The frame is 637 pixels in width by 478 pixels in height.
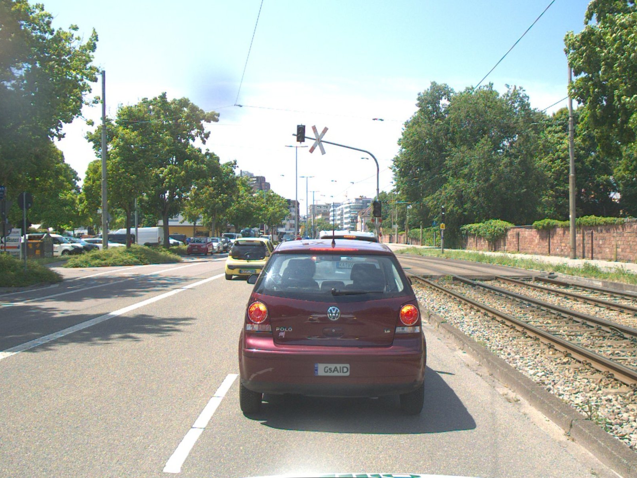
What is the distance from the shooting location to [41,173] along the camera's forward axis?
138 feet

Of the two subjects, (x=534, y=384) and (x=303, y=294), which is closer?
(x=303, y=294)

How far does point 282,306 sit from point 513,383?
3073mm

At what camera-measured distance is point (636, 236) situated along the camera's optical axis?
30109mm

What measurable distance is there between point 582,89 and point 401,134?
49.8m

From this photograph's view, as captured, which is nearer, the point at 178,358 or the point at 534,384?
the point at 534,384

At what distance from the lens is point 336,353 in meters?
5.10

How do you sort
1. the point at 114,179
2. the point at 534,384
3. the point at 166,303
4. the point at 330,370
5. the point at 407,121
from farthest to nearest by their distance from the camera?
the point at 407,121
the point at 114,179
the point at 166,303
the point at 534,384
the point at 330,370

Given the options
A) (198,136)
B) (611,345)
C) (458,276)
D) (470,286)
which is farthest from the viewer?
(198,136)

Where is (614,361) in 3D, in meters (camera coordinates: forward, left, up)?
(7.39, -3.45, -1.36)

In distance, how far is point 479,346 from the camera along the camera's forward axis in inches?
338

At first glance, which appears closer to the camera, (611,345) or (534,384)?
(534,384)

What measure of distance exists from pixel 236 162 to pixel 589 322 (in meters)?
63.7

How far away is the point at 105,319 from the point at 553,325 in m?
8.06

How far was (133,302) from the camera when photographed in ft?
48.4

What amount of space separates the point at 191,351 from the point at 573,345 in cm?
517

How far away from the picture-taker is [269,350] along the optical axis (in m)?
5.26

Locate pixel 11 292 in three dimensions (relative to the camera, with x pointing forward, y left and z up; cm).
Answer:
(1974, 929, -153)

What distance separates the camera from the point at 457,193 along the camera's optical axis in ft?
221

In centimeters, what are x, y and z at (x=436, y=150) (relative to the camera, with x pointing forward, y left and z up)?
(7248, -1338, 959)

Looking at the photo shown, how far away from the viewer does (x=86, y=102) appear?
79.3 ft

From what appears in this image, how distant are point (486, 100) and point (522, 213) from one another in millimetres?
12737

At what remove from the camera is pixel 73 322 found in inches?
443
